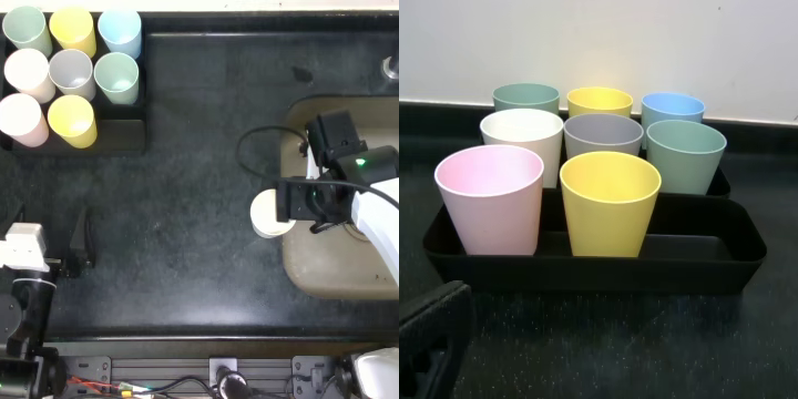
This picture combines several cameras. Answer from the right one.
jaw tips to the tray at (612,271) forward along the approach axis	14.5 cm.
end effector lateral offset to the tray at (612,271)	1.9 cm to the left.
